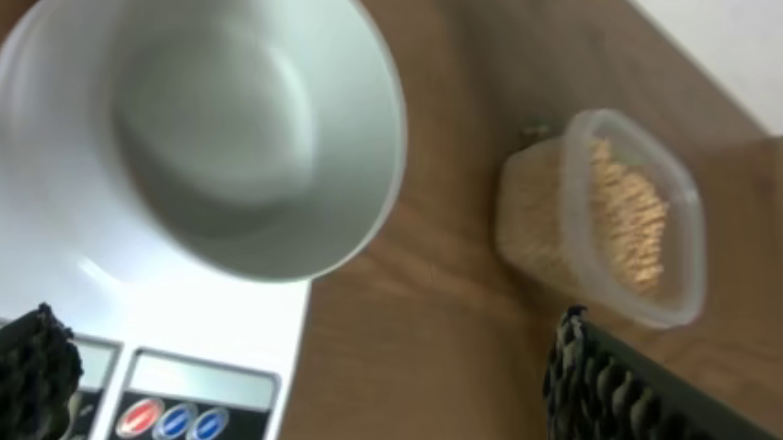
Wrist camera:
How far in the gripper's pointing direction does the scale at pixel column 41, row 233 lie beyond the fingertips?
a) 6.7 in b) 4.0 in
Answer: b)
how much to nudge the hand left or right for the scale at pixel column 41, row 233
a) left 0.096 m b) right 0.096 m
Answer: a)
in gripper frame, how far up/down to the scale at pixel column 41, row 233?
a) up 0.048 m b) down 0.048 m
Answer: b)
